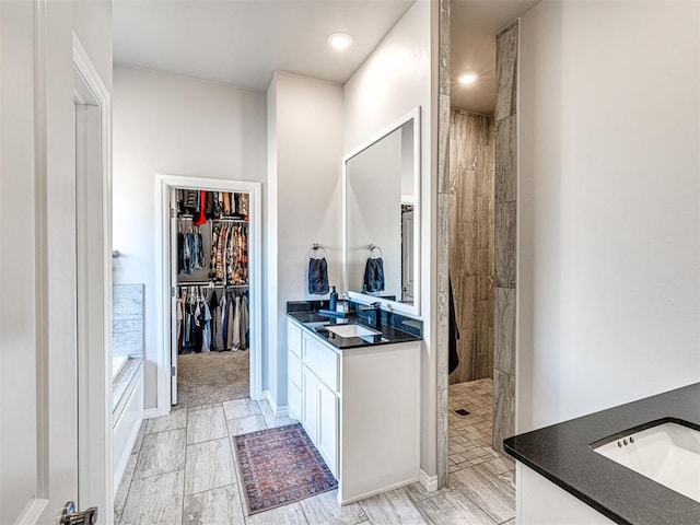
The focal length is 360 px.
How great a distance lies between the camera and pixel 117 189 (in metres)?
2.95

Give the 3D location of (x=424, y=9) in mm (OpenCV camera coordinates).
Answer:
(432, -1461, 2100)

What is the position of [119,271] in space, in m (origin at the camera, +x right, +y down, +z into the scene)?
(-1.88, 0.08, 2.97)

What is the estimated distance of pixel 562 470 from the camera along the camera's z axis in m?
0.79

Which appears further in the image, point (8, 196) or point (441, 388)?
point (441, 388)

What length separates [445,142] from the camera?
6.89 feet

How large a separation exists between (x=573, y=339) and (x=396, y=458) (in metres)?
1.19

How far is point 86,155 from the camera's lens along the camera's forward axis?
57.9 inches

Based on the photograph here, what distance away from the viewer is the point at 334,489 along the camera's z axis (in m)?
2.09

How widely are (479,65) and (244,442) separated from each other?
3381mm

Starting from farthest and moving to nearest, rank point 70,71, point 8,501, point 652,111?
point 652,111 → point 70,71 → point 8,501

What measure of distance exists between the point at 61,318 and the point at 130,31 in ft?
8.69

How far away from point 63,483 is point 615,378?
6.94 feet

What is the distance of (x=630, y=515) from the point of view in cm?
66

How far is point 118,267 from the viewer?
297cm

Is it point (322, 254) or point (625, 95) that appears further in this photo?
point (322, 254)

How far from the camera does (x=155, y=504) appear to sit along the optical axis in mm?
1970

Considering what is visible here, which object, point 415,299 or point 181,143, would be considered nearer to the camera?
point 415,299

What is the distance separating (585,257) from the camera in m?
1.90

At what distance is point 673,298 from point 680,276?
10 cm

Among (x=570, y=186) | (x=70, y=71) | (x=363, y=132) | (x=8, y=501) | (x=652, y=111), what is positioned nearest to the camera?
(x=8, y=501)

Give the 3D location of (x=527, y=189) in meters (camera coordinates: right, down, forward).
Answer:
(1.09, -0.45, 2.24)

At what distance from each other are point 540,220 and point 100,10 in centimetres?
236
